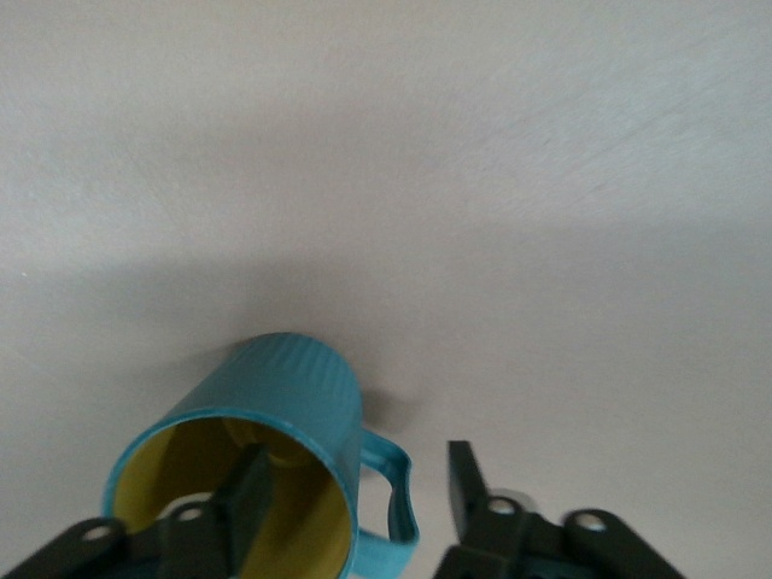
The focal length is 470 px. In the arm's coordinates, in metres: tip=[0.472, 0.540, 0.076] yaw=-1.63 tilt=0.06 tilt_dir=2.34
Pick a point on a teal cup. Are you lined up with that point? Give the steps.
Teal cup: pixel (284, 386)
Where the gripper would land: (358, 461)
Gap right in the image ≈ -0.029 m
Gap up in the image ≈ 0.021 m
Image right, in the arm's axes = (cos(yaw), sin(yaw)) = (cos(-1.63), sin(-1.63)) = (-0.059, -0.998)
Image up, in the arm's axes = (-sin(yaw), cos(yaw)) = (0.998, -0.059)
Move = gap right · image right + gap up · image up = -0.029 · (-0.059, -0.998) + 0.021 · (0.998, -0.059) = (0.023, 0.028) m
Goal = tip + move = (0.472, 0.540) + (0.023, 0.028) = (0.495, 0.568) m
Length of the move = √(0.023² + 0.028²) = 0.036 m
Lined up (within 0.02 m)? 0.036 ≥ 0.02, so no
